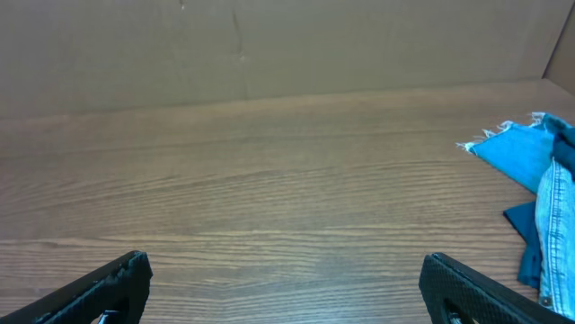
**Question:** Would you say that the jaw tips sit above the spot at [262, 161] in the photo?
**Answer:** No

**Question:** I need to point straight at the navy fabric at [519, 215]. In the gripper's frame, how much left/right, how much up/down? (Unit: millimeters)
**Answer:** Right: 293 mm, down: 142 mm

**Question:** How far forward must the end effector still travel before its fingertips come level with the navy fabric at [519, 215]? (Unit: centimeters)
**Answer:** 23.1 cm

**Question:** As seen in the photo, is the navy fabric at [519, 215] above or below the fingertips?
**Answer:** Above

